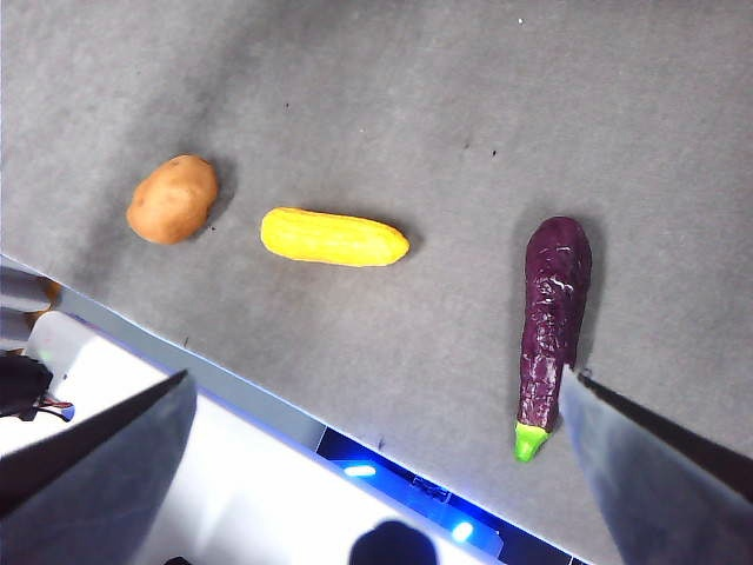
(1) Determine the axial distance between the fingertips and the eggplant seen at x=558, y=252. Tell me briefly.
Solution: 8.8 inches in the pointing direction.
(2) Left or right of the gripper: the eggplant? Tell me briefly.
Solution: Right, I think.
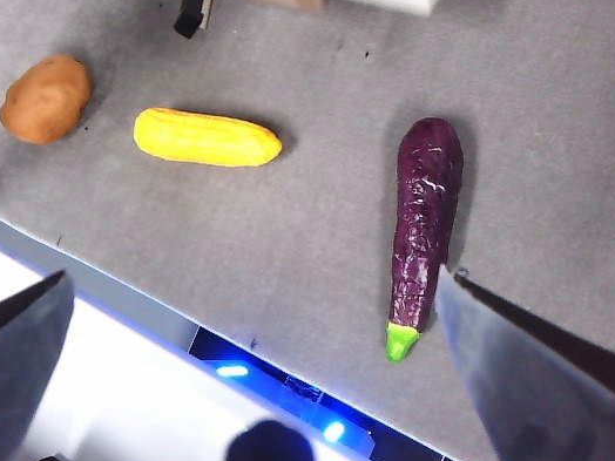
(3) Determine the axial distance between the fingertips and the eggplant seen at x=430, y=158. Tell me briefly.
Solution: 8.7 inches in the pointing direction.
(4) Left or right of the gripper: the eggplant? Tell me briefly.
Solution: Right, I think.
